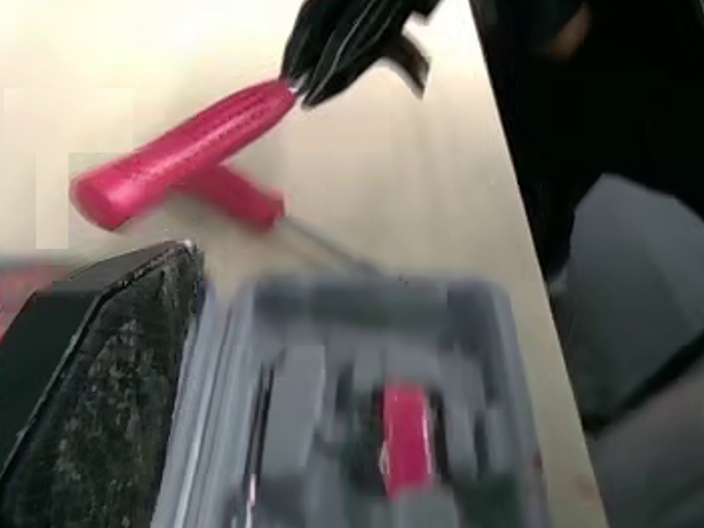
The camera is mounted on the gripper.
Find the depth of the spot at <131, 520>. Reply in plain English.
Maybe 0.081 metres.
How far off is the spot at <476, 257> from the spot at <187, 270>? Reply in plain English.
Around 0.308 metres, point to point.
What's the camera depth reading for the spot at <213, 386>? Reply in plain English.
0.304 metres.
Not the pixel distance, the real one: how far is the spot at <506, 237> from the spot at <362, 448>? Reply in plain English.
About 0.159 metres, straight-line.
